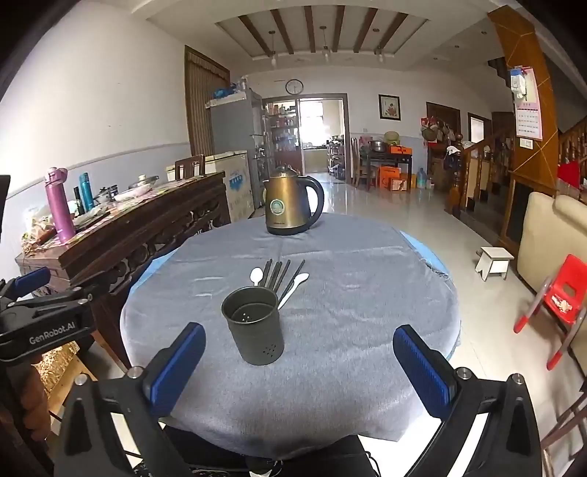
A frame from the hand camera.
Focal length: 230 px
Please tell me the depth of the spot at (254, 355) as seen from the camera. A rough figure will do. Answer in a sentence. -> Along the camera's viewing axis, the spot at (254, 355) is 30 cm out.
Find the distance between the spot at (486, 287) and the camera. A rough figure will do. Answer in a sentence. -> From the look of it, the spot at (486, 287) is 126 cm from the camera.
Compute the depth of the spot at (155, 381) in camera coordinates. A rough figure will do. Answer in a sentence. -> The spot at (155, 381) sits 6 cm from the camera.
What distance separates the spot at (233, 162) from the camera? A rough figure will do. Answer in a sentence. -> The spot at (233, 162) appears at a camera distance of 219 cm.
